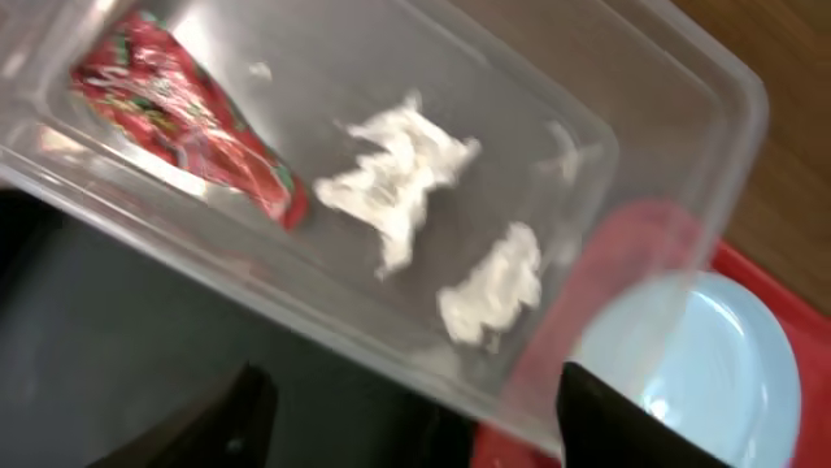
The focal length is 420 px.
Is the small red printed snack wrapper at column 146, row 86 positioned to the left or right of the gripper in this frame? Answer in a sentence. The lateral correction needed for the small red printed snack wrapper is to the left.
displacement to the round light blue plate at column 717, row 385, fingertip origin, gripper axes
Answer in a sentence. For the tool tip to get to the round light blue plate, move it 21.6cm right, 15.5cm down and 15.0cm forward.
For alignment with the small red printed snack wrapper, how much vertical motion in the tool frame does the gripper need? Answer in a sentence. In the eye-in-hand camera, the up/down gap between the gripper's aim and the small red printed snack wrapper is 4.6cm up.
